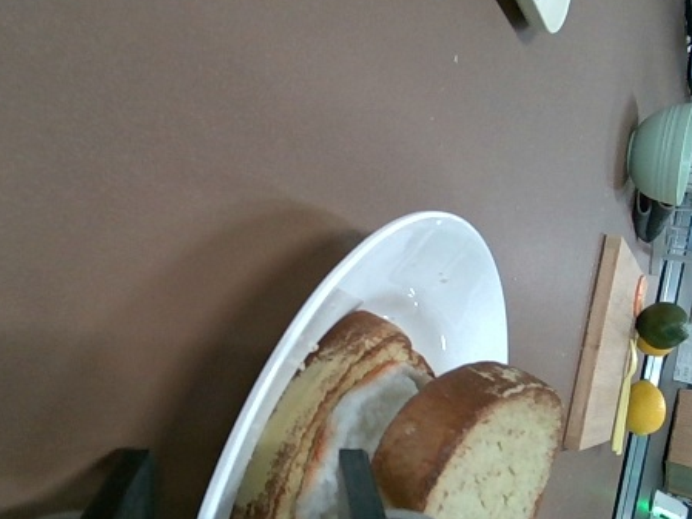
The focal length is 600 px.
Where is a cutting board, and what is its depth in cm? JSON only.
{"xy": [618, 294], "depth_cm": 68.4}
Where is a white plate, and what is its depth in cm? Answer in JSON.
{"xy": [423, 271], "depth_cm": 23.0}
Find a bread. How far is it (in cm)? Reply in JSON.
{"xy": [364, 348], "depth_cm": 19.8}
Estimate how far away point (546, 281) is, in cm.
47.5
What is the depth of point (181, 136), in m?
0.154
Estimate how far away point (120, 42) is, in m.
0.136
